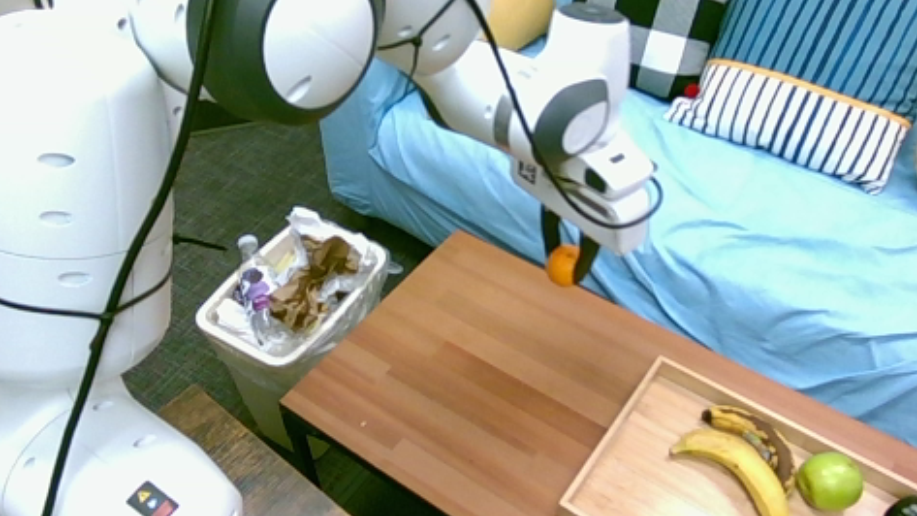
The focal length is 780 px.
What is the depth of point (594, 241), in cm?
93.0
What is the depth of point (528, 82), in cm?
73.4
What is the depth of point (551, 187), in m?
0.930
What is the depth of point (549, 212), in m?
0.970
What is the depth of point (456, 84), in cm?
76.7
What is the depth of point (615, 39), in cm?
75.4
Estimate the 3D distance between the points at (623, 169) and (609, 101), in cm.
9.0
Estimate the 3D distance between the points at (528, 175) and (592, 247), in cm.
11.9
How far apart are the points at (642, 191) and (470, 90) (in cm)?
22.5
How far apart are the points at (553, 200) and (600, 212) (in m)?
0.080
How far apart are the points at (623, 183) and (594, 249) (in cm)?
14.2
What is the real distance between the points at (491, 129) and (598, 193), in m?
0.157
